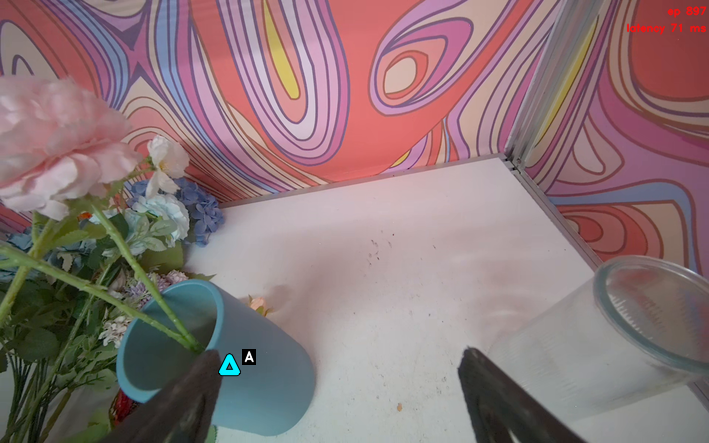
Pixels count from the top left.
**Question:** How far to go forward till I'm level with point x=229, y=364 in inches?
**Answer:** Around 1.8 in.

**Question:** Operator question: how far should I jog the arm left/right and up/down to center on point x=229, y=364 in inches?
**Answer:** Left 2.8 in / down 2.6 in.

